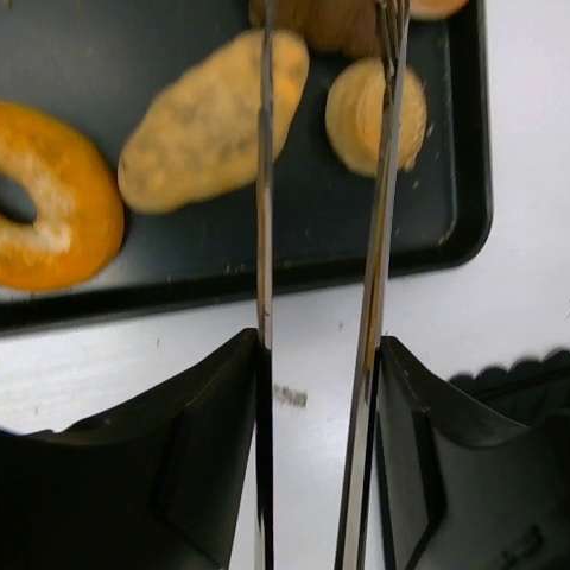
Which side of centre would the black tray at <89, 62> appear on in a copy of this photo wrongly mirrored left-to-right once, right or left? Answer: Right.
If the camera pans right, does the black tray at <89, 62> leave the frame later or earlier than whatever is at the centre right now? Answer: Earlier.
